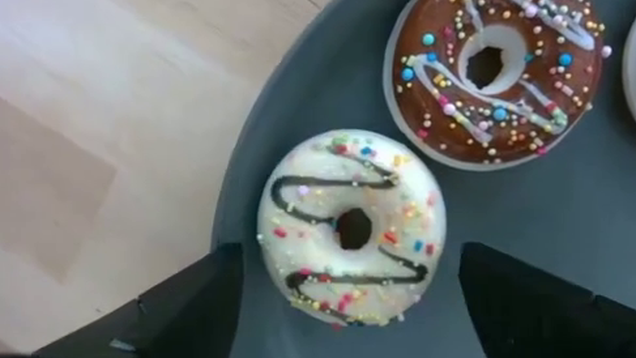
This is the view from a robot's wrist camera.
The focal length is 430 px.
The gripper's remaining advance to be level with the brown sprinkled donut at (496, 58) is 1.2 centimetres.
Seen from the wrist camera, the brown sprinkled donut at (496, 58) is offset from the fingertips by 3.2 centimetres to the right.
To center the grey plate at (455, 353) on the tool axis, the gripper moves 2.7 centimetres to the right and 2.7 centimetres down.
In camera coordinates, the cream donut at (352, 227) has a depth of 11.0 centimetres.
